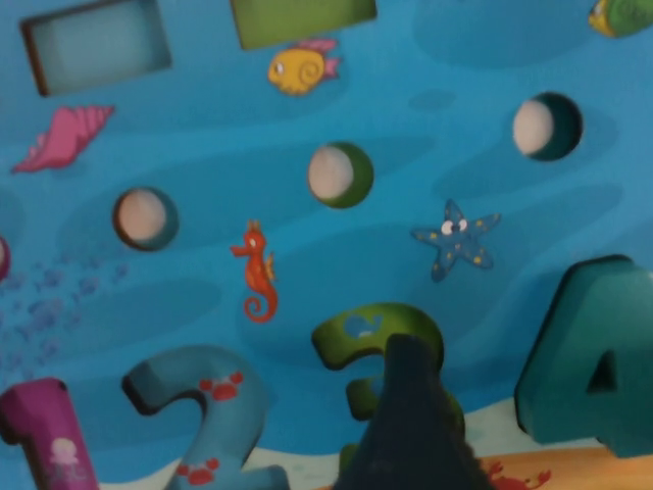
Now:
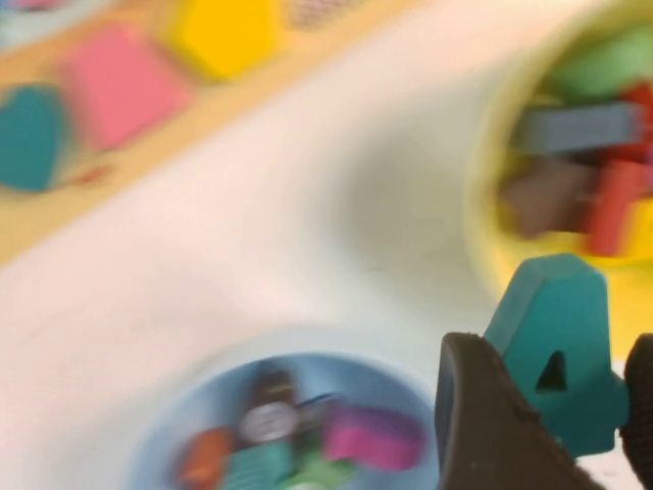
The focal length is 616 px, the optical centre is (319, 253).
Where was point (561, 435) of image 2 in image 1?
on the gripper
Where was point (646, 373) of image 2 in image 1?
on the gripper
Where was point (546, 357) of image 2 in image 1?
moved
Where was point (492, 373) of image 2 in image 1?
on the gripper
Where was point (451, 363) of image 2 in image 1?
on the gripper
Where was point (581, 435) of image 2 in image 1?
on the gripper
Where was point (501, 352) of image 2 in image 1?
on the gripper
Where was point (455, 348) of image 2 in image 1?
on the gripper
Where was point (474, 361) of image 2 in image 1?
on the gripper
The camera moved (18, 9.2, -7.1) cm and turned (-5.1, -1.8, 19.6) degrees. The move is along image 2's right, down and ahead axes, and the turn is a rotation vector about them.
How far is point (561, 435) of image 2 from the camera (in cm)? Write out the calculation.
Same point in image 1: it moves with the camera, so can't triangulate
Estimated depth ≈ 11.6 cm
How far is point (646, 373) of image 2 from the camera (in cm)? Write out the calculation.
Same point in image 1: it moves with the camera, so can't triangulate
Estimated depth ≈ 11.0 cm
